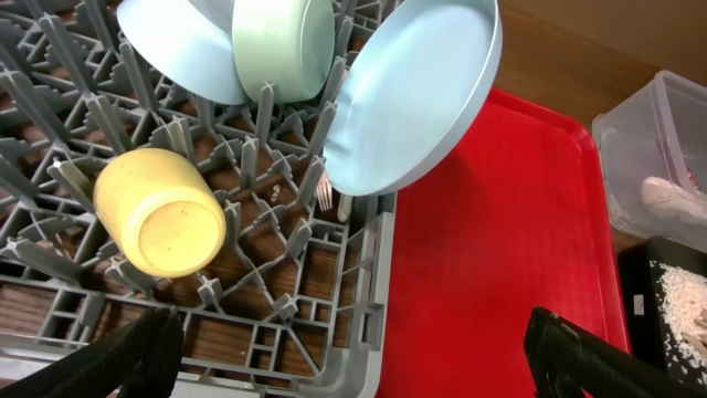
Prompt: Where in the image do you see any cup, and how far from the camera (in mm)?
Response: (x=160, y=216), 197 mm

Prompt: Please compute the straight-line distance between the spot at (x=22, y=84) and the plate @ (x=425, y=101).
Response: approximately 280 mm

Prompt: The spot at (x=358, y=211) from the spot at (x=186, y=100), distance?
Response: approximately 203 mm

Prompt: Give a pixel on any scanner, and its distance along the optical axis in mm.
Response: I'd need a view that shows the scanner, and this one doesn't.

